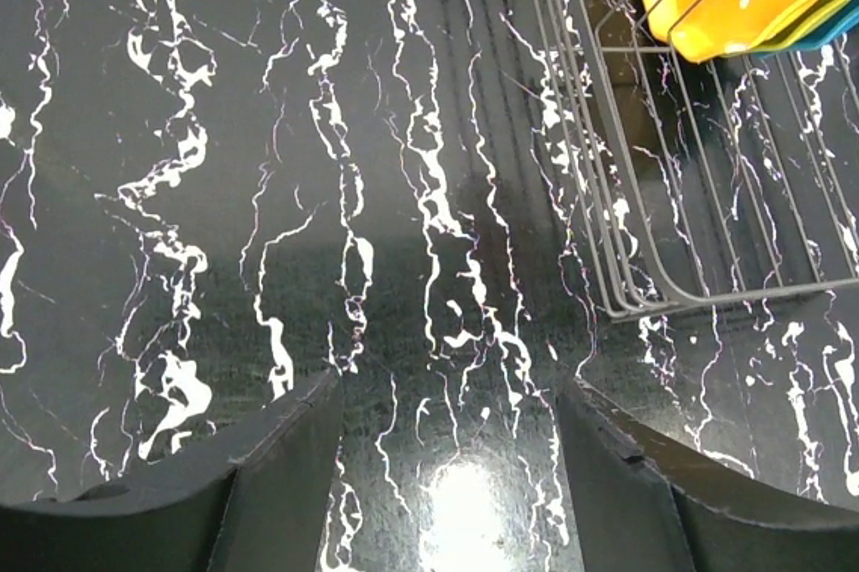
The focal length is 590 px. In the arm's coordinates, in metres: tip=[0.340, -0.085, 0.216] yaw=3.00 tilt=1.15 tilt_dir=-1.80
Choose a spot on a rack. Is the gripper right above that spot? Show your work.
Rack: at (738, 178)
Where the gripper would land: (382, 443)
Error right in the image: about 0.257 m
Error up in the image: about 0.200 m
Image right, in the arm's axes = (cos(yaw), sin(yaw)) = (cos(3.00), sin(3.00)) = (-0.990, 0.141)
Image up, in the arm's axes = (-sin(yaw), cos(yaw)) = (-0.141, -0.990)
Move = error right * image right + error up * image up = 0.257 * (-0.990, 0.141) + 0.200 * (-0.141, -0.990) = (-0.283, -0.162) m
Target = tip + move = (0.340, -0.085) + (-0.283, -0.162) = (0.057, -0.247) m
Length of the move = sqrt((-0.283)^2 + (-0.162)^2) = 0.326 m
Lined up (within 0.02 m)? 0.326 >= 0.02, so no
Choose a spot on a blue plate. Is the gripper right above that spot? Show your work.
Blue plate: at (856, 9)
Where the gripper would land: (382, 443)
Error right in the image: about 0.266 m
Error up in the image: about 0.257 m
Image right, in the arm's axes = (cos(yaw), sin(yaw)) = (cos(3.00), sin(3.00)) = (-0.990, 0.141)
Image up, in the arm's axes = (-sin(yaw), cos(yaw)) = (-0.141, -0.990)
Move = error right * image right + error up * image up = 0.266 * (-0.990, 0.141) + 0.257 * (-0.141, -0.990) = (-0.300, -0.217) m
Target = tip + move = (0.340, -0.085) + (-0.300, -0.217) = (0.040, -0.302) m
Length of the move = sqrt((-0.300)^2 + (-0.217)^2) = 0.370 m
Lined up (within 0.02 m)? 0.370 >= 0.02, so no
